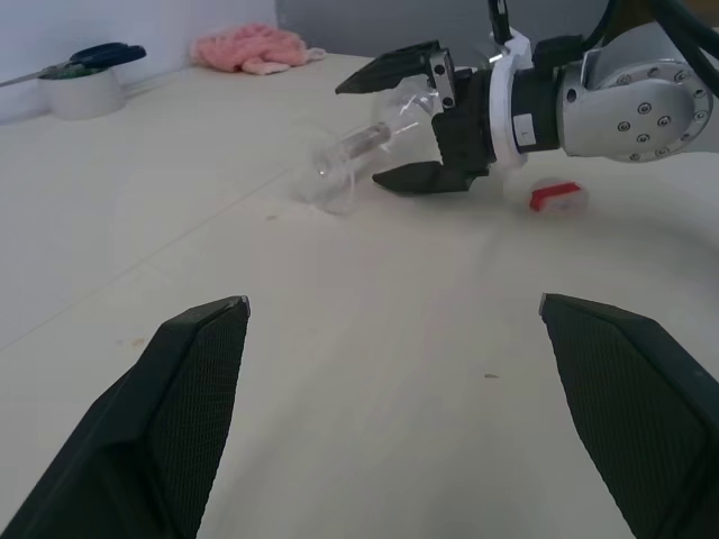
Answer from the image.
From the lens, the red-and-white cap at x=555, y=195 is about 315 millimetres away.
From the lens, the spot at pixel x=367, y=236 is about 312 millimetres away.
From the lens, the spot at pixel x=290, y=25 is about 888 millimetres away.
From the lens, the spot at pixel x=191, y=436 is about 69 millimetres away.
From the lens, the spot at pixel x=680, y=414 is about 62 millimetres away.
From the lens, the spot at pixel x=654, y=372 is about 66 millimetres away.
